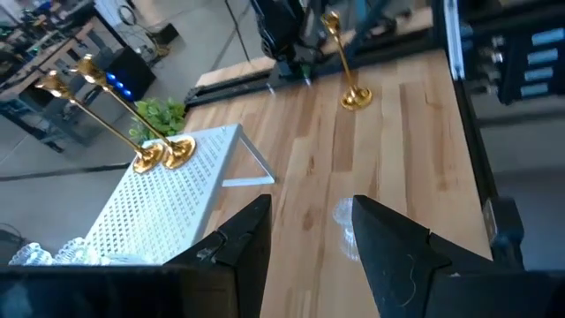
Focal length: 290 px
### Find the real distance, not the image one, between point (517,32) and point (312,220).
0.56 m.

### Is it more than 2.2 m from the camera to point (244,43)? True or false?
True.

### With point (517,32) as zero, what's the depth of point (186,41)?
3.47 m.

### Could you figure out which of point (312,220) and point (222,214) is farther away?
Point (222,214).

### is point (78,141) more distant from the lens than point (97,208)
True or false?
True.

### So how far is point (244,43) from point (78,141)?
2.38 m.

